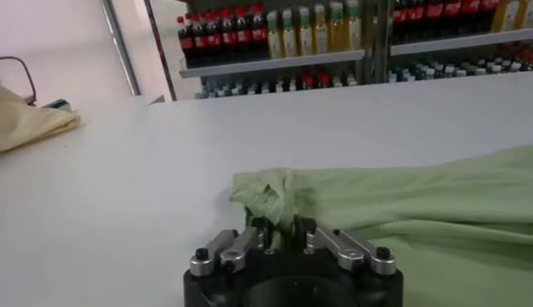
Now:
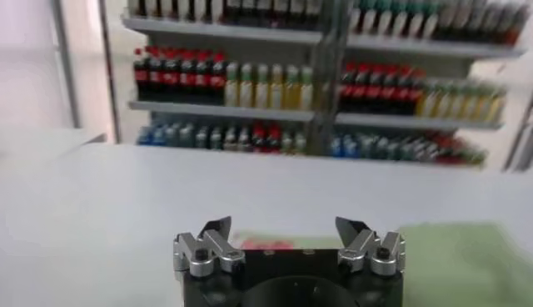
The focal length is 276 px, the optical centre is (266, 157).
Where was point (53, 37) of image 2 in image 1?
[109, 25]
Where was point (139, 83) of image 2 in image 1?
[186, 51]
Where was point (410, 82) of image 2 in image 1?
out of view
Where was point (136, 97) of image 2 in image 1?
[186, 65]
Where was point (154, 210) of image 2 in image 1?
[211, 147]
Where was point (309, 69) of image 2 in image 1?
[354, 2]
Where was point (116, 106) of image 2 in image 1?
[170, 77]
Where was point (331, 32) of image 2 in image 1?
out of view
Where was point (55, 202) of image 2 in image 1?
[131, 150]
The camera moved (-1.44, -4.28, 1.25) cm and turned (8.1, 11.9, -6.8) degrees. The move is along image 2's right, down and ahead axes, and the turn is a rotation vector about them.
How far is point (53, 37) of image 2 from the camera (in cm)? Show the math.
Same point in image 1: (109, 25)
Lens distortion: small
With the camera's turn undone = (109, 25) rotated by (-8.1, -11.9, 6.8) degrees = (53, 33)
Disparity in y = 33 − 37 = -4 px, too small to triangulate
Depth ≈ 178.2 cm
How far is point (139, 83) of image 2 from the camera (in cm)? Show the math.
Same point in image 1: (186, 51)
Lens distortion: small
With the camera's turn undone = (186, 51) rotated by (-8.1, -11.9, 6.8) degrees = (136, 75)
Disparity in y = 75 − 83 = -8 px, too small to triangulate
Depth ≈ 128.4 cm
